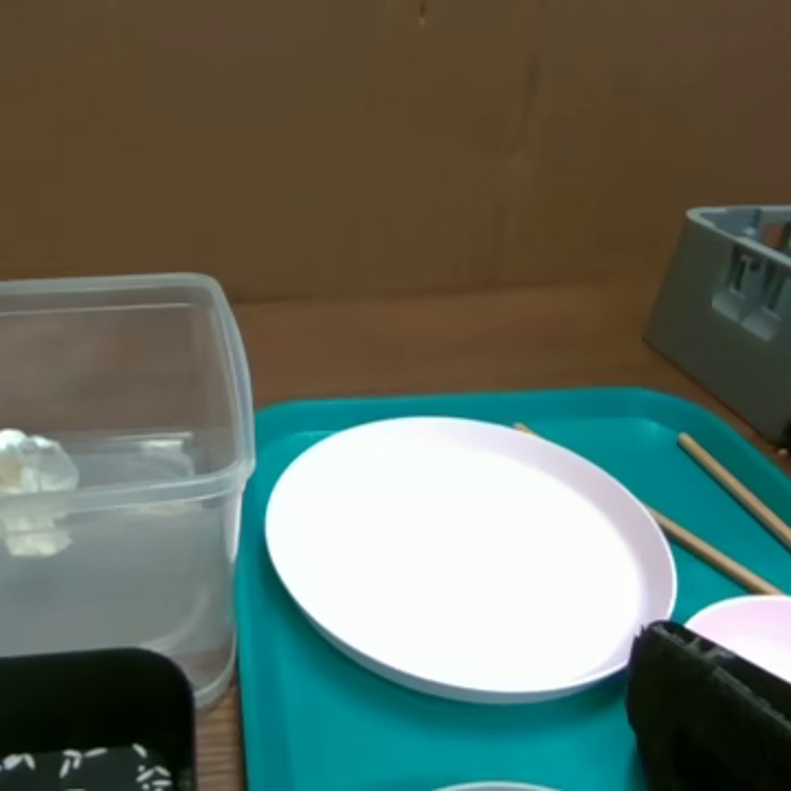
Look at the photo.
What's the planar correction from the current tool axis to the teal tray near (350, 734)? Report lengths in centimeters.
right: 2.2 / down: 15.9
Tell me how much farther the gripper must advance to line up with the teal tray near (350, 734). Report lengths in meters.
0.113
